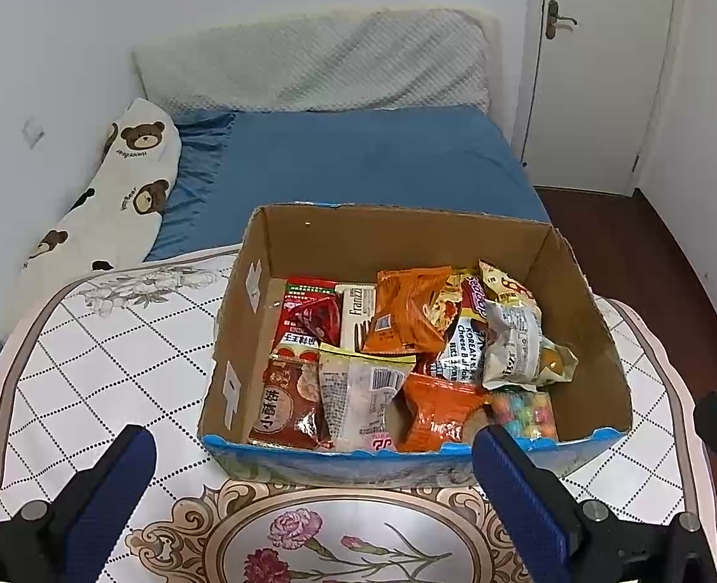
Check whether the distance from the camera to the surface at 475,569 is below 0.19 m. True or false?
False
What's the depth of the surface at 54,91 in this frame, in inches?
Maybe 31.8 in.
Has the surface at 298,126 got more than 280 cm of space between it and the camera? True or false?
False
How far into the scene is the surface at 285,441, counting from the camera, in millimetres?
Maybe 297 mm.
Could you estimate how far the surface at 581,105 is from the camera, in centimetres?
Looks like 142.0 cm.
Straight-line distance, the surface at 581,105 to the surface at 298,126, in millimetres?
Looks like 1266 mm.
